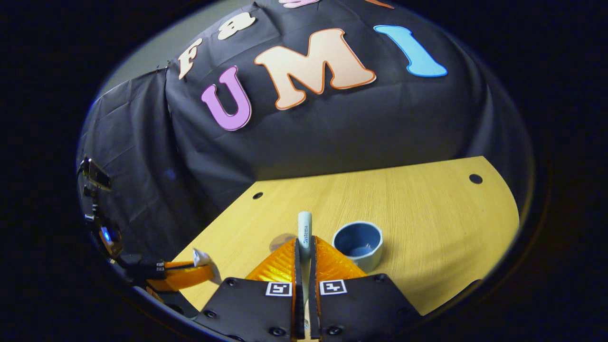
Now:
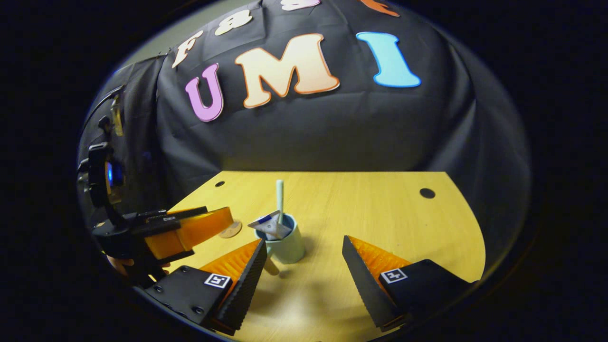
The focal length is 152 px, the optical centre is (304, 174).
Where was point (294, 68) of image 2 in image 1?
[325, 63]
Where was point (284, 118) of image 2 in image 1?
[323, 117]
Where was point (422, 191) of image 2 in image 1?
[471, 177]
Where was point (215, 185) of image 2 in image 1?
[253, 197]
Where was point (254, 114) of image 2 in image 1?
[289, 116]
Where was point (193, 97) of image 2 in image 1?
[213, 106]
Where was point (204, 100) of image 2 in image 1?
[227, 108]
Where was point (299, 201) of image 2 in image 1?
[356, 204]
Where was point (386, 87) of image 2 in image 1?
[421, 77]
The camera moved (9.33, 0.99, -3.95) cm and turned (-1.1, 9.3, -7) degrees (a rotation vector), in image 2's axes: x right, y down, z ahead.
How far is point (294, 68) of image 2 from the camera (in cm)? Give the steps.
Same point in image 1: (325, 63)
Lens distortion: too large to triangulate
Depth by eye ~ 42.1 cm
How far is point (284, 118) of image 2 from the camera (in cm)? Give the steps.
Same point in image 1: (323, 117)
Lens distortion: too large to triangulate
Depth by eye ~ 54.9 cm
